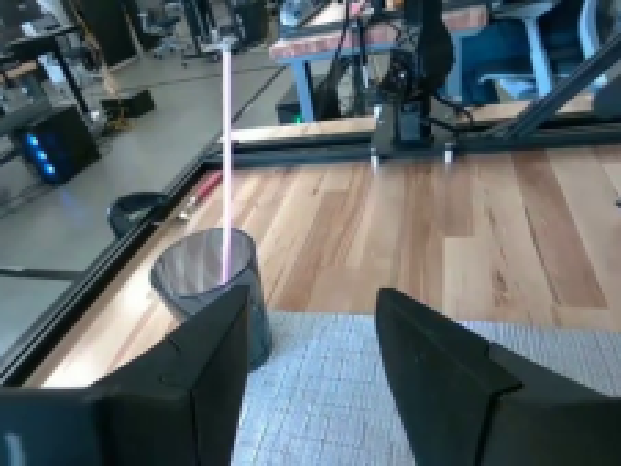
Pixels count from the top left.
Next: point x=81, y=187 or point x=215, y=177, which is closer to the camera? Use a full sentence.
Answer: Checking point x=81, y=187 against point x=215, y=177, the one with less depth is point x=215, y=177.
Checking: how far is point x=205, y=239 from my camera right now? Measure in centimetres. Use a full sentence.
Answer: The estimated depth of point x=205, y=239 from the camera is 39.3 centimetres.
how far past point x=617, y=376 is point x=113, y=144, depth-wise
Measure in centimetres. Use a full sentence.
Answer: The distance from the camera to point x=113, y=144 exceeds that to point x=617, y=376 by 389.6 centimetres.
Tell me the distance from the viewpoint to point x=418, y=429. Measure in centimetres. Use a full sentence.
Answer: From where the picture was taken, point x=418, y=429 is about 8.4 centimetres away.
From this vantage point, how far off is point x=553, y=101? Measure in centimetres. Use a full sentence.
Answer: The camera sees point x=553, y=101 at a depth of 62.5 centimetres.
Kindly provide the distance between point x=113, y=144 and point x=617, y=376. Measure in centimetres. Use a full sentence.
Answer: The distance separating point x=113, y=144 and point x=617, y=376 is roughly 464.5 centimetres.
